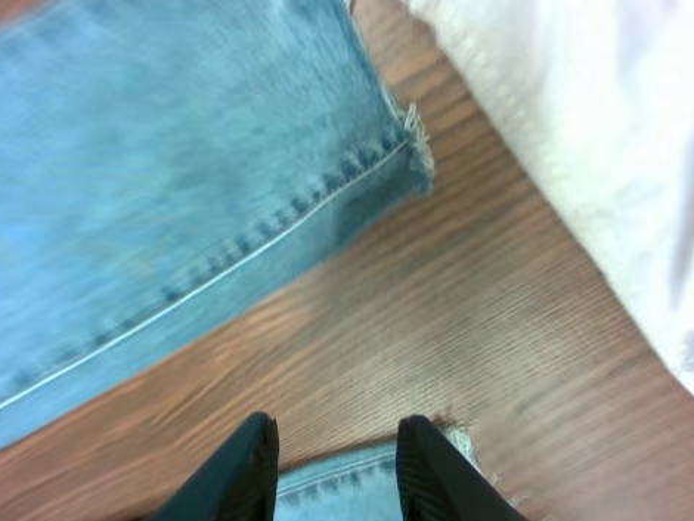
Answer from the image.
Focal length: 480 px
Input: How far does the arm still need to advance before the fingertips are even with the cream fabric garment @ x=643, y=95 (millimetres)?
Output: Around 122 millimetres.
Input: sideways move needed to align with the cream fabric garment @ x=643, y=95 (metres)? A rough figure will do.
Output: 0.12 metres right.
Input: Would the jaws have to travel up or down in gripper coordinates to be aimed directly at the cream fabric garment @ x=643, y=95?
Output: Up.
